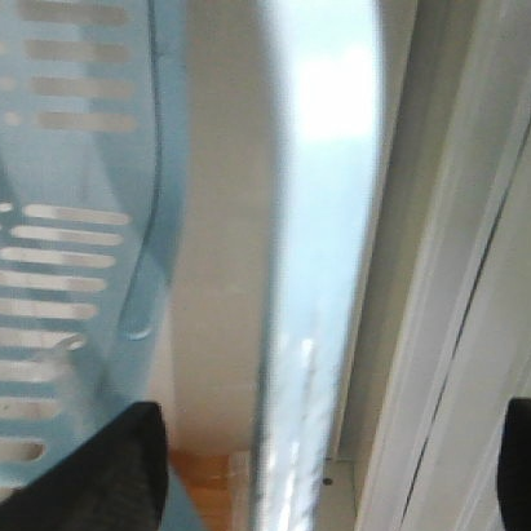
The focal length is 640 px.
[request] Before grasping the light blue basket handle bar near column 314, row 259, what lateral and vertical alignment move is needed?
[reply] To face the light blue basket handle bar near column 314, row 259 head-on, the hand should translate 0.003 meters left and 0.045 meters up.
